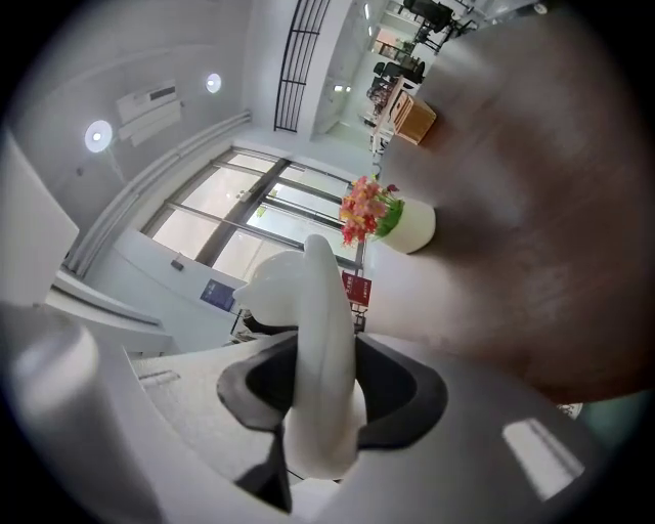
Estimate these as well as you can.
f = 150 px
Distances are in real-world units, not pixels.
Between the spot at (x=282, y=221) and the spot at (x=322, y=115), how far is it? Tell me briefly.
Approximately 4.05 metres.

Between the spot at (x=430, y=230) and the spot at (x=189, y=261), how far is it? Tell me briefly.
Approximately 2.55 metres.

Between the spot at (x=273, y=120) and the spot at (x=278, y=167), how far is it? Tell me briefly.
Approximately 2.08 metres.

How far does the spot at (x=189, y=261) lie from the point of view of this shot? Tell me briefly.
1.69 metres, roughly.

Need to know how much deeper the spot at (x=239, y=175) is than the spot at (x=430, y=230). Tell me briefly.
Something like 2.85 metres.

